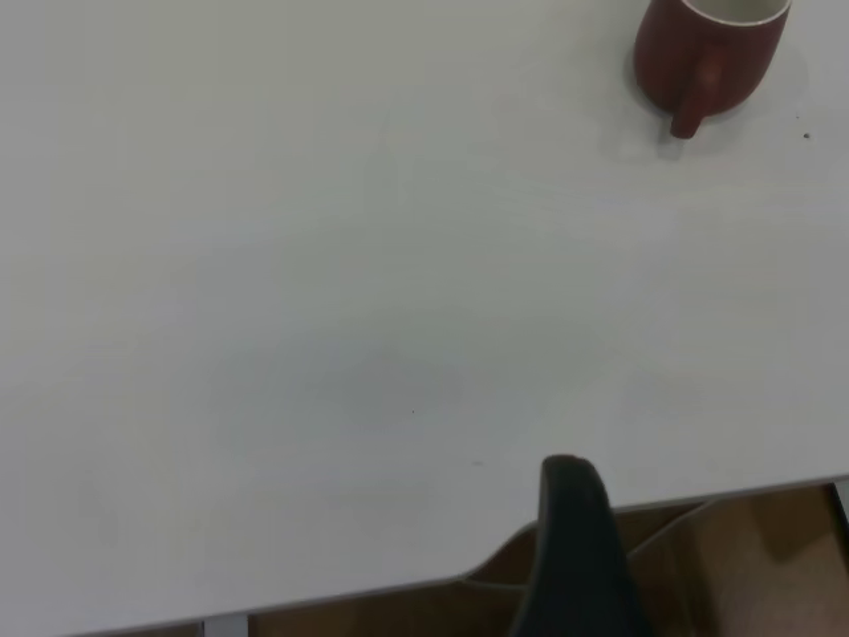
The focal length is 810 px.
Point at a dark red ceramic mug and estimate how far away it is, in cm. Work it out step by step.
Position in the image: (703, 52)
Opposite edges: (636, 69), (766, 69)
Size in pixels = 766 - 636 = 130 px
Real size ~ 8.5 cm
Depth = focal length * real size / size in pixels = 810 * 8.5 / 130 = 53.0 cm
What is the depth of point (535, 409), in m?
0.482
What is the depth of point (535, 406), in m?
0.483
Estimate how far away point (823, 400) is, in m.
0.488
